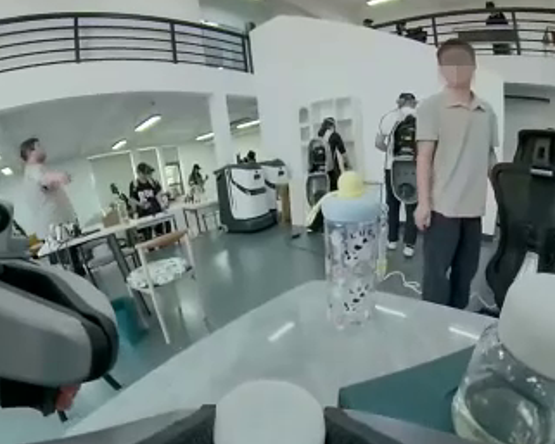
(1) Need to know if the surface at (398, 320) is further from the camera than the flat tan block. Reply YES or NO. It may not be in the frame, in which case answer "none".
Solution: none
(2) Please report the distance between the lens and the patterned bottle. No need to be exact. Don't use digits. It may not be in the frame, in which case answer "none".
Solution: Thirty-five centimetres.
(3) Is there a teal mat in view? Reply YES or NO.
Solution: YES.
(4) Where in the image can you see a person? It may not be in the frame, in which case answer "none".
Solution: (459, 166)
